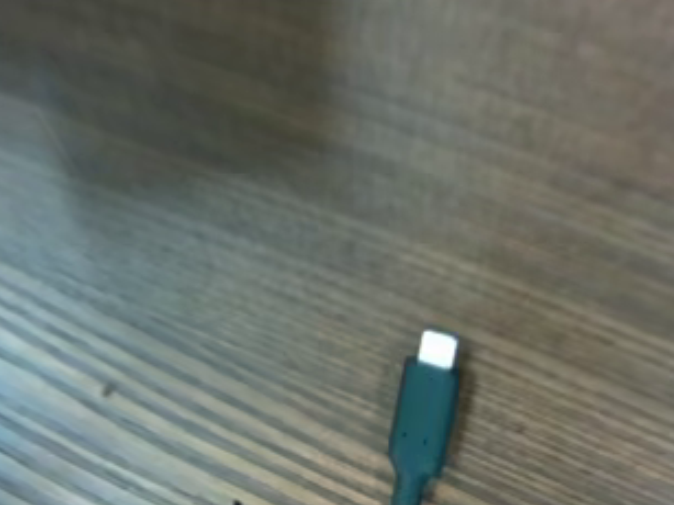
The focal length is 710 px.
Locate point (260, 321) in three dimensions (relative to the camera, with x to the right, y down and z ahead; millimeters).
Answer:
(-17, 16, 159)

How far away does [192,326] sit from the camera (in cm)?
16.1

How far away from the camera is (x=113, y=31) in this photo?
16.2 centimetres

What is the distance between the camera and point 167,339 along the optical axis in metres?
0.163

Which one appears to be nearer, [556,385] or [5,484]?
[556,385]

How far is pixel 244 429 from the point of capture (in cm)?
16.0

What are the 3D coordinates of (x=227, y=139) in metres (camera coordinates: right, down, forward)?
(-0.024, -0.025, 0.158)

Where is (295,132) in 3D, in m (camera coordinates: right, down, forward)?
(-0.009, -0.026, 0.155)

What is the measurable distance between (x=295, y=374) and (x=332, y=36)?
7.3cm

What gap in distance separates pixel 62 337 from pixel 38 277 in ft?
0.050

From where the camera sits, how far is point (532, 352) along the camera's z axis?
14.8cm

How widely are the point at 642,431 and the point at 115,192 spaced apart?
4.93 inches

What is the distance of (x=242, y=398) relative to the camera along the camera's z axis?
16.0cm

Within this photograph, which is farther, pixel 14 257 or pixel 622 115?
pixel 14 257

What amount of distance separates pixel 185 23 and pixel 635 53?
0.094 meters

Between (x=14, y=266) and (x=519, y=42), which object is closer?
(x=519, y=42)

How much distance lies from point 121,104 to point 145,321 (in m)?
0.050

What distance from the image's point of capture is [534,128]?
0.146 metres

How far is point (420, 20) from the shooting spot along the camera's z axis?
0.150m

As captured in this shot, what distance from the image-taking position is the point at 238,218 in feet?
0.519

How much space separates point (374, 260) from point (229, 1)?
0.064 meters
